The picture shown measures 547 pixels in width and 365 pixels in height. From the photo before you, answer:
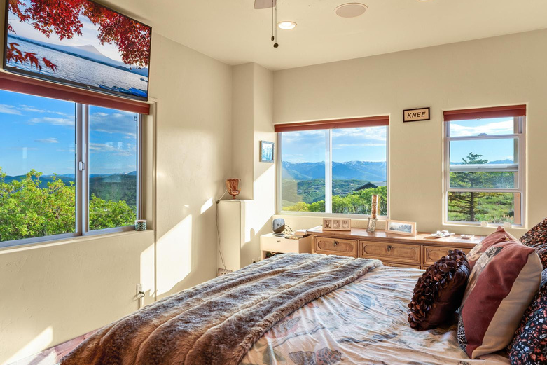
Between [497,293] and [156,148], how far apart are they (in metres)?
3.08

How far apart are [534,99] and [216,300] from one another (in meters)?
3.41

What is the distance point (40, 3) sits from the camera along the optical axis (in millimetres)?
2491

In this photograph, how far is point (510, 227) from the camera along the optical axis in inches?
135

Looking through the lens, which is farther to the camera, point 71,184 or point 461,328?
point 71,184

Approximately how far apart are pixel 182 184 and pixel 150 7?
5.57 feet

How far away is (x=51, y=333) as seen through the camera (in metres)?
2.73

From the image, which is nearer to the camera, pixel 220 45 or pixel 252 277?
pixel 252 277

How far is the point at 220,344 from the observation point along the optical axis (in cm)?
135

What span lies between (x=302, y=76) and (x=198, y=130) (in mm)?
1504

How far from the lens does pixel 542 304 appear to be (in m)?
1.13

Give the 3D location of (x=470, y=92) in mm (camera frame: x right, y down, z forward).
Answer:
(1988, -913, 3606)

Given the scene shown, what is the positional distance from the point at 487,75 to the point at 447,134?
2.25 feet

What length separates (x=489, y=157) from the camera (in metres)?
3.65

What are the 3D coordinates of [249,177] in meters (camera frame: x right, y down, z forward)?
(-0.28, -0.06, 4.44)

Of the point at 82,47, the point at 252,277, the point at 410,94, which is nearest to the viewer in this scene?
the point at 252,277

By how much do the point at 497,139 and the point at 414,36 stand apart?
1330 millimetres

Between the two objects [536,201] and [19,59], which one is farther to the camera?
[536,201]

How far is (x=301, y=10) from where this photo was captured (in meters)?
3.00

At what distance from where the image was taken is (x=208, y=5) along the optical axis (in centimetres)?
292

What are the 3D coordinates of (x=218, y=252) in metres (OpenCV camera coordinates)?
(-0.63, 0.82, 4.32)

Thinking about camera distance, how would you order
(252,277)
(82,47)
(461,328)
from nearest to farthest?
(461,328), (252,277), (82,47)

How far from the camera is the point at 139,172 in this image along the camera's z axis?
3.61m
